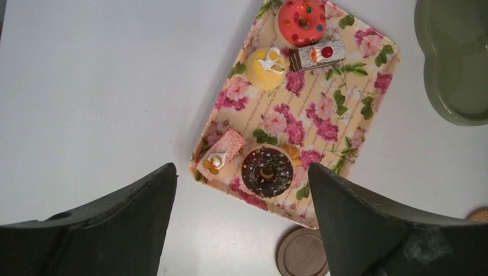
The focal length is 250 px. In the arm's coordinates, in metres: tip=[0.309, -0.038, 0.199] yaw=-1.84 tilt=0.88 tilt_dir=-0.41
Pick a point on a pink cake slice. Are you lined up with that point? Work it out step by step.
Pink cake slice: at (231, 142)
Spot straight below the gripper: (222, 151)
Gap right in the image ≈ 0.010 m
Gap up in the image ≈ 0.012 m
Image right, in the arm's axes = (cos(yaw), sin(yaw)) = (cos(-1.84), sin(-1.84)) = (-0.266, -0.964)
Image up, in the arm's axes = (-sin(yaw), cos(yaw)) = (0.964, -0.266)
Move = gap right × image right + gap up × image up = 0.010 × (-0.266, -0.964) + 0.012 × (0.964, -0.266) = (0.009, -0.013) m
Target = tip + move = (0.309, -0.038) + (0.009, -0.013) = (0.318, -0.051) m
Distance to move = √(0.009² + (-0.013)²) = 0.016 m
Lined up (within 0.02 m)? 0.016 < 0.02, so yes
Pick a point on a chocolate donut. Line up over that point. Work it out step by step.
Chocolate donut: at (266, 169)
Spot straight below the gripper: (222, 151)
Gap right in the image ≈ 0.054 m
Gap up in the image ≈ -0.023 m
Image right, in the arm's axes = (cos(yaw), sin(yaw)) = (cos(-1.84), sin(-1.84)) = (-0.266, -0.964)
Image up, in the arm's axes = (-sin(yaw), cos(yaw)) = (0.964, -0.266)
Move = gap right × image right + gap up × image up = 0.054 × (-0.266, -0.964) + (-0.023) × (0.964, -0.266) = (-0.037, -0.046) m
Target = tip + move = (0.309, -0.038) + (-0.037, -0.046) = (0.272, -0.084) m
Distance to move = √((-0.037)² + (-0.046)²) = 0.059 m
Lined up to begin with (within 0.02 m)? 0.059 ≥ 0.02, so no
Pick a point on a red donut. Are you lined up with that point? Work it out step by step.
Red donut: at (300, 24)
Spot straight below the gripper: (222, 151)
Gap right in the image ≈ 0.100 m
Gap up in the image ≈ 0.161 m
Image right, in the arm's axes = (cos(yaw), sin(yaw)) = (cos(-1.84), sin(-1.84)) = (-0.266, -0.964)
Image up, in the arm's axes = (-sin(yaw), cos(yaw)) = (0.964, -0.266)
Move = gap right × image right + gap up × image up = 0.100 × (-0.266, -0.964) + 0.161 × (0.964, -0.266) = (0.129, -0.139) m
Target = tip + move = (0.309, -0.038) + (0.129, -0.139) = (0.438, -0.177) m
Distance to move = √(0.129² + (-0.139)²) = 0.190 m
Lined up (within 0.02 m)? 0.190 ≥ 0.02, so no
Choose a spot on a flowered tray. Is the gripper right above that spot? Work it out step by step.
Flowered tray: at (311, 117)
Spot straight below the gripper: (222, 151)
Gap right in the image ≈ 0.127 m
Gap up in the image ≈ 0.044 m
Image right, in the arm's axes = (cos(yaw), sin(yaw)) = (cos(-1.84), sin(-1.84)) = (-0.266, -0.964)
Image up, in the arm's axes = (-sin(yaw), cos(yaw)) = (0.964, -0.266)
Move = gap right × image right + gap up × image up = 0.127 × (-0.266, -0.964) + 0.044 × (0.964, -0.266) = (0.009, -0.134) m
Target = tip + move = (0.309, -0.038) + (0.009, -0.134) = (0.318, -0.172) m
Distance to move = √(0.009² + (-0.134)²) = 0.134 m
Lined up (within 0.02 m)? 0.134 ≥ 0.02, so no
